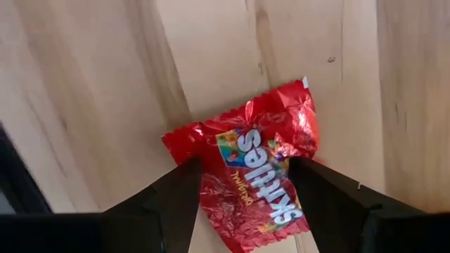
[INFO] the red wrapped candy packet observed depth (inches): 4
